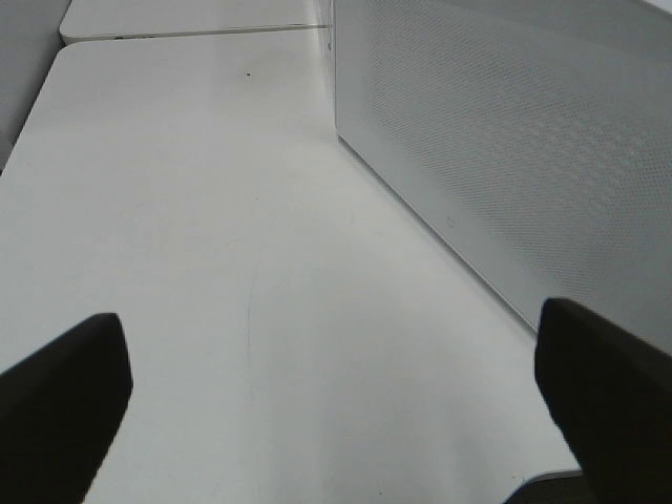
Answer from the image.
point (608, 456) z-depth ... 3.8 inches.
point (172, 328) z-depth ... 16.0 inches.
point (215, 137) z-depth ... 22.0 inches.
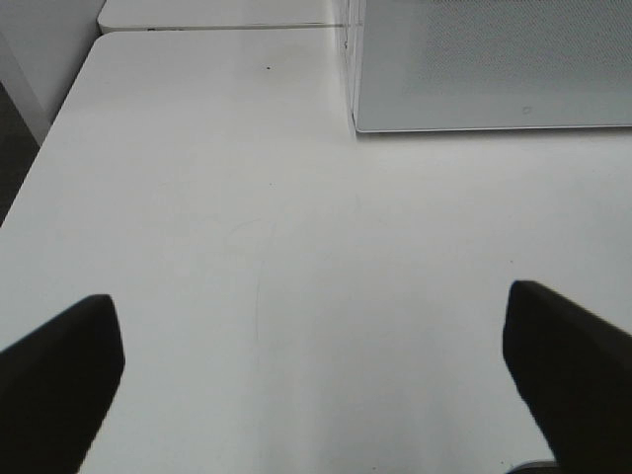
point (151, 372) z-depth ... 14.6 inches.
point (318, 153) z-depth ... 20.9 inches.
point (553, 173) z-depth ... 19.8 inches.
